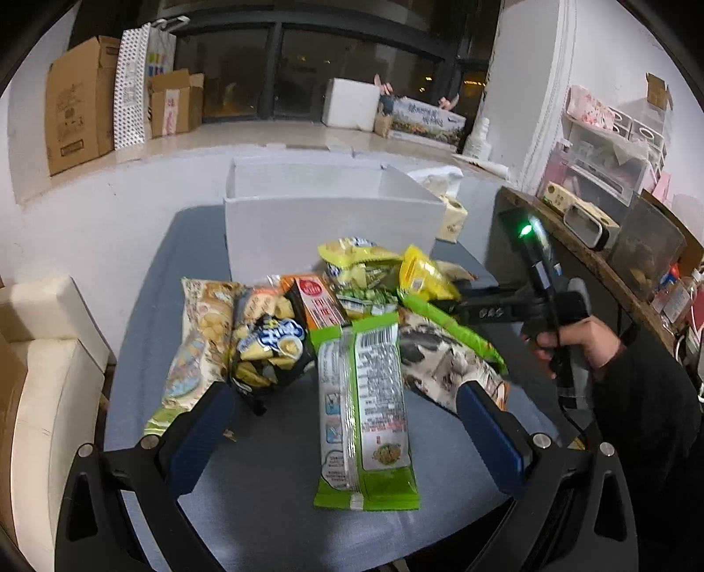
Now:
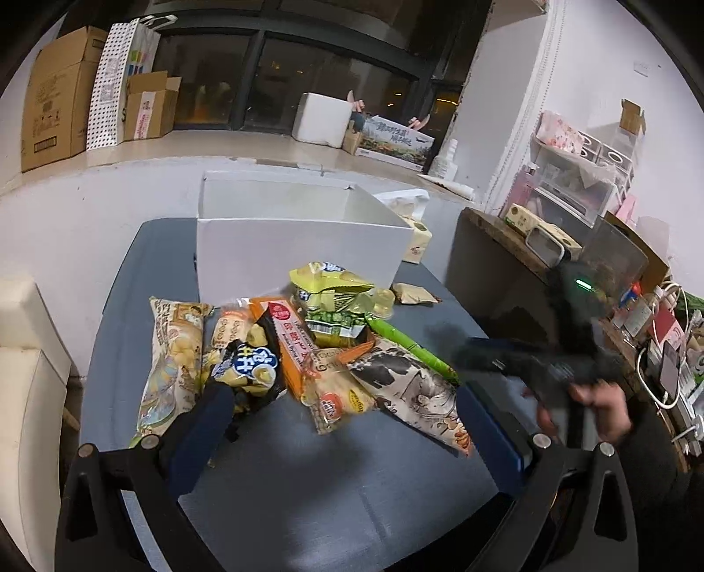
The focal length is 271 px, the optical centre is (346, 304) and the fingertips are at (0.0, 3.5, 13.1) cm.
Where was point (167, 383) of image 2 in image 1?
[194, 356]
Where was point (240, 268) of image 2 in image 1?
[271, 247]
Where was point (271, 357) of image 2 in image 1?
[298, 329]
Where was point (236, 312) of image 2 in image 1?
[267, 290]
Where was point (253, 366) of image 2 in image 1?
[278, 338]
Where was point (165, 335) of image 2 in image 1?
[195, 312]
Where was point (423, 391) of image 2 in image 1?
[455, 369]
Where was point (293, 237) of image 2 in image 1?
[322, 215]
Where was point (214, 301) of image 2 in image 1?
[246, 281]
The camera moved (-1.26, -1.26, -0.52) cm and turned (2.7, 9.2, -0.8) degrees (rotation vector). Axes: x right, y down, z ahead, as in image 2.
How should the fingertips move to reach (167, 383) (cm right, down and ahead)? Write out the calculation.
In image 1: (194, 356)
Lens distortion: too large to triangulate
Estimated depth ≈ 17.4 cm
Right of the camera ≈ -14.2 cm
Down from the camera ≈ 6.2 cm
From the fingertips = (right, down, depth) − fingertips = (-14.2, 6.2, 17.4) − (0.0, 3.5, 13.1) = (-14.2, 2.7, 4.3) cm
If I closed now, would that point be between the fingertips? no
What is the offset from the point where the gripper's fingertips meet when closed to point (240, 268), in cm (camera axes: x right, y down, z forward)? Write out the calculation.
In image 1: (271, 247)
Lens distortion: too large to triangulate
Estimated depth ≈ 28.9 cm
Right of the camera ≈ -12.1 cm
Down from the camera ≈ -4.1 cm
From the fingertips = (right, down, depth) − fingertips = (-12.1, -4.1, 28.9) − (0.0, 3.5, 13.1) = (-12.1, -7.6, 15.8) cm
If I closed now, would that point be between the fingertips? no
